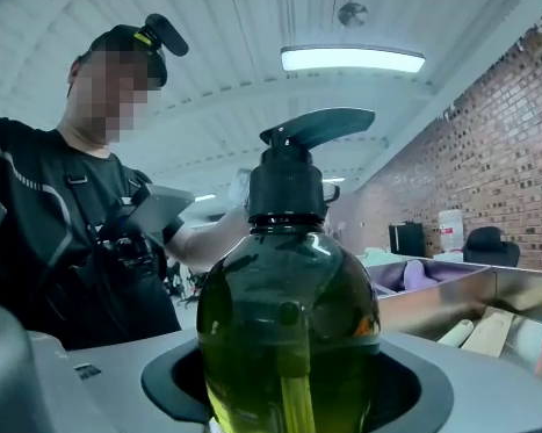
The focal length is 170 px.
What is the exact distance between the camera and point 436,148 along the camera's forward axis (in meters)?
1.87

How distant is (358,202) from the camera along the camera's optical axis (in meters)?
5.60

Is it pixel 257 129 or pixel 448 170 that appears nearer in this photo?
pixel 448 170

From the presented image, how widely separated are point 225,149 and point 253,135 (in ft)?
2.57

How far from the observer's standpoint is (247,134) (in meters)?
3.24

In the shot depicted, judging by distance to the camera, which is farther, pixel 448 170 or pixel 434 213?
pixel 434 213

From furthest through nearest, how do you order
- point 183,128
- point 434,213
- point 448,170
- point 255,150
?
point 255,150 > point 183,128 > point 434,213 > point 448,170

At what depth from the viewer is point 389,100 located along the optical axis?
211.3 cm

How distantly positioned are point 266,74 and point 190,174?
3777 mm

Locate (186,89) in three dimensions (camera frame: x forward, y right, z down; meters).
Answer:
(2.066, -1.188, -1.724)

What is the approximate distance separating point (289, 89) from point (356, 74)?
0.92 meters

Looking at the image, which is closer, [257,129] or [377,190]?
[257,129]

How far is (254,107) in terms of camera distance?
100.29 inches

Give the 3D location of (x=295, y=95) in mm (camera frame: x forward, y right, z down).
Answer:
(2262, 306, -1741)

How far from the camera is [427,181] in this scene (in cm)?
221.1

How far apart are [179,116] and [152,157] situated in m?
1.72

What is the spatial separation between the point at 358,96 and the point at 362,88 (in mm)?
175

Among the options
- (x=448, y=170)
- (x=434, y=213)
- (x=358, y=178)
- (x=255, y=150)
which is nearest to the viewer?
(x=448, y=170)

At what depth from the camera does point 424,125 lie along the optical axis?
204.4cm

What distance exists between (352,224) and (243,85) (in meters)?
5.35

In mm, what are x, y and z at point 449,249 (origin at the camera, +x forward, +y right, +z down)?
(1494, 2202, 366)

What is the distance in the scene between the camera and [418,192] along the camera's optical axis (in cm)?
248.0

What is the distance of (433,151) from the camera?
196.5 cm
